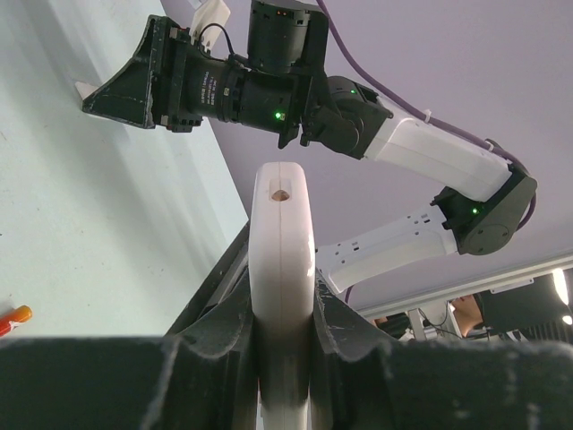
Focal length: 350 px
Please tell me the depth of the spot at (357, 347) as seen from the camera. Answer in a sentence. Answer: The distance from the camera to the spot at (357, 347) is 0.076 meters.
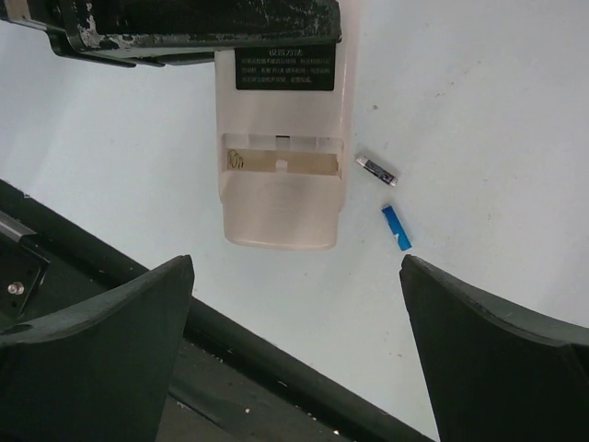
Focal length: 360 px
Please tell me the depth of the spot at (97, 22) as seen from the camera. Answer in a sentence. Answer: The distance from the camera to the spot at (97, 22) is 0.113 meters.
